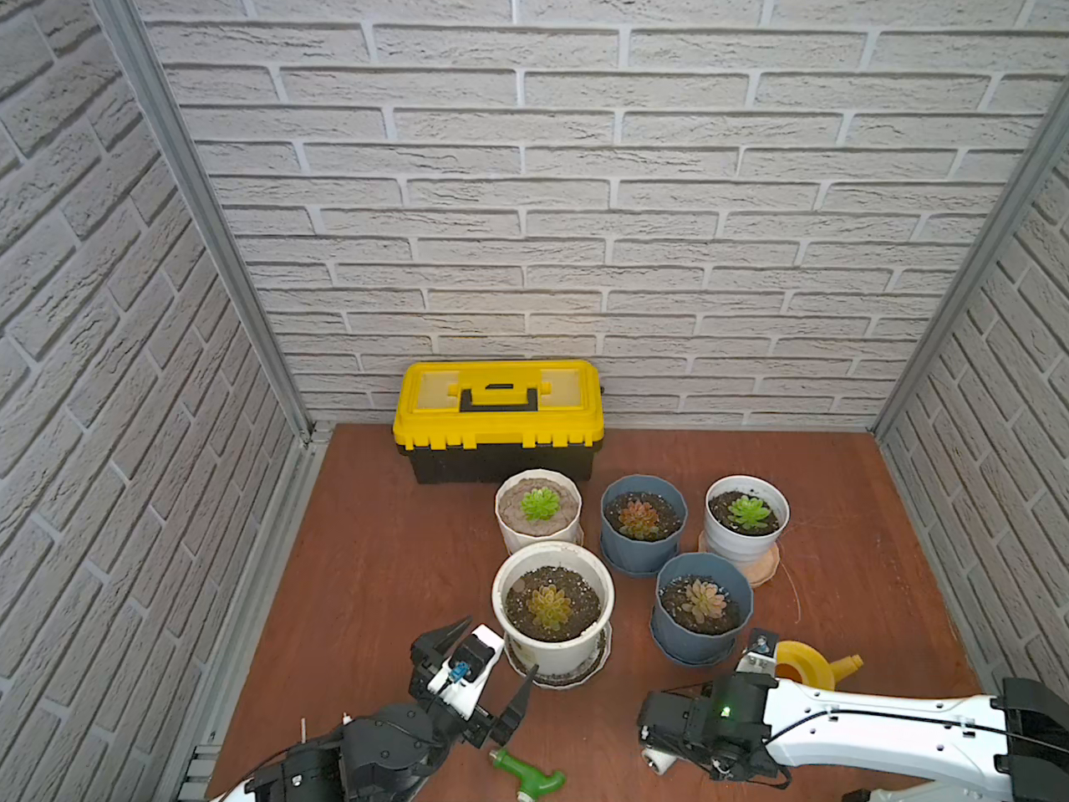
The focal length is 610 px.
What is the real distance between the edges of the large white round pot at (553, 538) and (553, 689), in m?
0.226
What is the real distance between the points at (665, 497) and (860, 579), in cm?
35.8
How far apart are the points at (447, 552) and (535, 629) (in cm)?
26.6
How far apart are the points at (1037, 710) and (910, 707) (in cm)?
8.2
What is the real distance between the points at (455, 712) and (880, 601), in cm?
73.9
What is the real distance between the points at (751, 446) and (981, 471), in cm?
38.6
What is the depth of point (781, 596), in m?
0.995
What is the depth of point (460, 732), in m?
0.606
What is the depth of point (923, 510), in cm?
114.1
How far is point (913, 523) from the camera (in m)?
1.162
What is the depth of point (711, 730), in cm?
57.7
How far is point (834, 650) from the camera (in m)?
0.936
